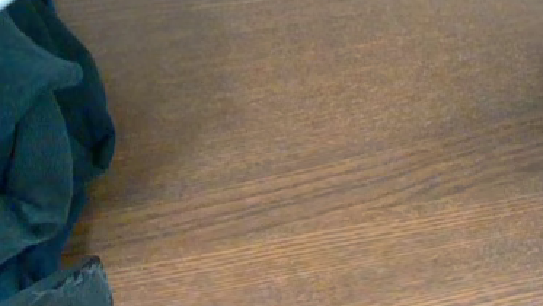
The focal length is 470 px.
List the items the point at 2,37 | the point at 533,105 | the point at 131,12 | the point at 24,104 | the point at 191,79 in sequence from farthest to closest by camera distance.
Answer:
the point at 131,12, the point at 191,79, the point at 533,105, the point at 2,37, the point at 24,104

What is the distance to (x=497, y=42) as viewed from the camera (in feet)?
1.015

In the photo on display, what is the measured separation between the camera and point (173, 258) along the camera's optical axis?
0.947 feet

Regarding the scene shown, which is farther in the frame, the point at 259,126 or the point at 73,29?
the point at 73,29

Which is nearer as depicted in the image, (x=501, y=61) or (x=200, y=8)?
(x=501, y=61)

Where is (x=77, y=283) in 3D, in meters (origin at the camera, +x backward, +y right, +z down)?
(-0.093, -0.034, 0.023)

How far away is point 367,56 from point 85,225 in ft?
0.683

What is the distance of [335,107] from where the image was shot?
12.19 inches

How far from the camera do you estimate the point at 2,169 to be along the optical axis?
0.679ft

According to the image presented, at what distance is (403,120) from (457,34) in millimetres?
80

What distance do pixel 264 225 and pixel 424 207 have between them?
96mm

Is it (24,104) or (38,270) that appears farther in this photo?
(38,270)

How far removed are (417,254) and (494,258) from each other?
4.4 cm

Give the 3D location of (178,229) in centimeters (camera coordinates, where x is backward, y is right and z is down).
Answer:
(-29.5, -5.3, 4.4)

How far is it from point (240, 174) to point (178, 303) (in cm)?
8.0

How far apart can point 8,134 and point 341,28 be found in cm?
21.5

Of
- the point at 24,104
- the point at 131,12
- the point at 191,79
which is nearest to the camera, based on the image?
the point at 24,104

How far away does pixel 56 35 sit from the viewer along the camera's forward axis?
0.312 m

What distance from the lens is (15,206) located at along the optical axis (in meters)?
0.201

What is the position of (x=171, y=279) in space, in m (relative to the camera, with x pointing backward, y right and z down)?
(-0.285, -0.055, 0.070)

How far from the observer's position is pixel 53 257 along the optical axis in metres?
0.270

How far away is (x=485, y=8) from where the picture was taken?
12.66 inches

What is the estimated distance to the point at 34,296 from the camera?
3.27 inches
